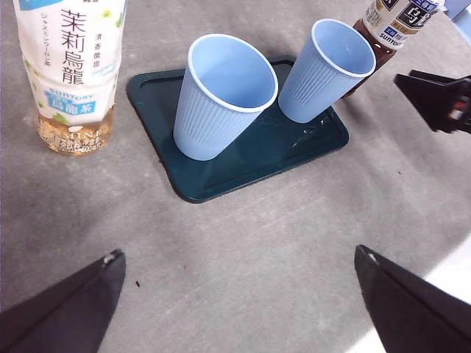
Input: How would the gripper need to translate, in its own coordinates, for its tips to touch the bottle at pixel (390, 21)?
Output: Approximately 0.18 metres to the right, 0.10 metres up and 0.33 metres forward.
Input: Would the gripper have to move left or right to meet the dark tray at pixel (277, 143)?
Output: Looks like right.
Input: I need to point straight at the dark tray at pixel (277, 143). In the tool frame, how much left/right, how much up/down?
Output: The alignment correction needed for the dark tray at pixel (277, 143) in the gripper frame is 0.04 metres to the right and 0.04 metres down.
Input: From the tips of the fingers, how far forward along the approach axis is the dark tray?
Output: Approx. 0.30 metres.
